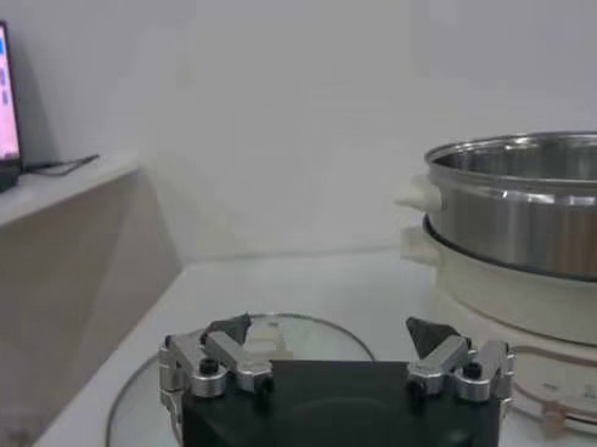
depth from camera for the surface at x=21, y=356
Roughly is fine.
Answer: 92 centimeters
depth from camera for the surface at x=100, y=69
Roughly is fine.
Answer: 70 centimeters
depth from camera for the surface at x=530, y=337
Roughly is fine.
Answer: 33 centimeters
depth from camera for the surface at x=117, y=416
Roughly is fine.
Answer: 45 centimeters
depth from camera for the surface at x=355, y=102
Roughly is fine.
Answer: 68 centimeters
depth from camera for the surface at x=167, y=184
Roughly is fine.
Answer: 76 centimeters
